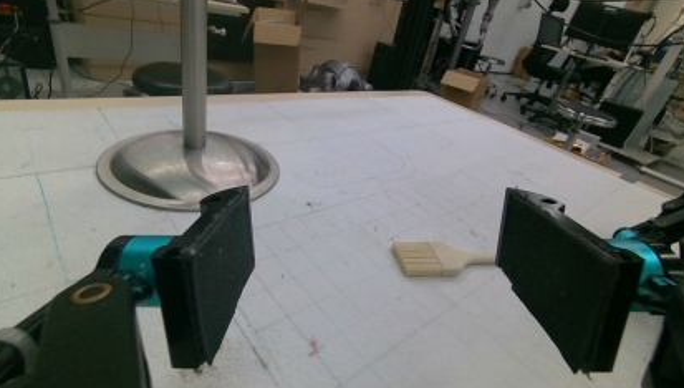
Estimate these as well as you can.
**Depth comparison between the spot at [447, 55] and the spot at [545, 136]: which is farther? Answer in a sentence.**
Of the spot at [447, 55] and the spot at [545, 136], the camera is farther from the spot at [447, 55].

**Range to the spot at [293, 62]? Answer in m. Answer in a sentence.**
The distance from the camera to the spot at [293, 62] comes out to 2.23 m.

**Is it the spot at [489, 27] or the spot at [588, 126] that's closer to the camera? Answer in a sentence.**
Of the spot at [489, 27] and the spot at [588, 126], the lower depth value goes to the spot at [588, 126].

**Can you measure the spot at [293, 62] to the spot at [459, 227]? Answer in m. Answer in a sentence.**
From the spot at [293, 62] to the spot at [459, 227] it is 2.13 m.

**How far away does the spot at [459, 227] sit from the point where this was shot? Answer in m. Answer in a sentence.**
Measured from the camera, the spot at [459, 227] is 0.32 m away.

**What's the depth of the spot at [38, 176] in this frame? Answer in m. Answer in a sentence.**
The spot at [38, 176] lies at roughly 0.26 m from the camera.

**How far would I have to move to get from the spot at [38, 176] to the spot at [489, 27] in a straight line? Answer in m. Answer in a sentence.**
The spot at [489, 27] lies at a distance from the spot at [38, 176] of about 4.18 m.

